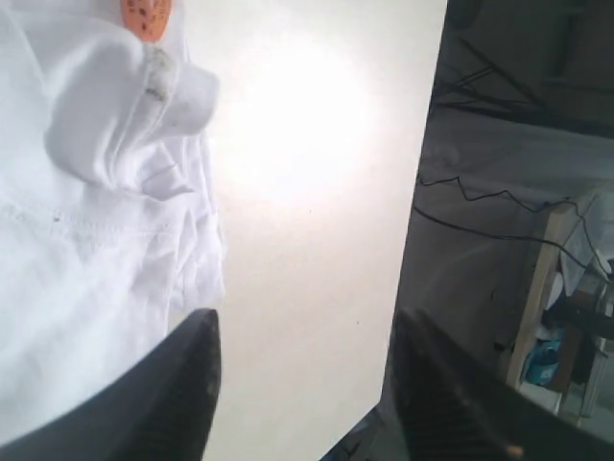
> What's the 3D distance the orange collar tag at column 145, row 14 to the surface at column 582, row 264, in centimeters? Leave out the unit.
143.1
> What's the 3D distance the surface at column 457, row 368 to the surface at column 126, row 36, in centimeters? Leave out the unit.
16.1
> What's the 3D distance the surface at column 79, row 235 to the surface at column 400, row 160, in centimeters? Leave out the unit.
27.1
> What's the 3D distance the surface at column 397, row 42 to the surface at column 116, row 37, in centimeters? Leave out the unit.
22.0
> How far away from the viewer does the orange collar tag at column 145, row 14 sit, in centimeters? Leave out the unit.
18.0
